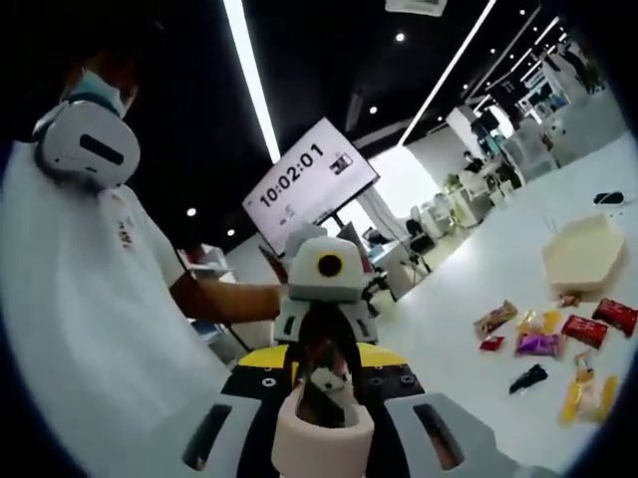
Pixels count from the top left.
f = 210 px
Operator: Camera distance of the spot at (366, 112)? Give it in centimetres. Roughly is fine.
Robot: Approx. 335 centimetres.
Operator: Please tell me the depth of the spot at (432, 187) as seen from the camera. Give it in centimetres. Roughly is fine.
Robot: Approx. 478 centimetres.
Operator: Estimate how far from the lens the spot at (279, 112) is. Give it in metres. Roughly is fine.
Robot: Approx. 2.41 metres.
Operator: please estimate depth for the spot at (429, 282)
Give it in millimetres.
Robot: Approx. 685 millimetres.
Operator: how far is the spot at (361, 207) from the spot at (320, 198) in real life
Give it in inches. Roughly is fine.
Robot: Approx. 170 inches.
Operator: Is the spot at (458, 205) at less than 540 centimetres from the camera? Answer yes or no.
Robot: Yes.
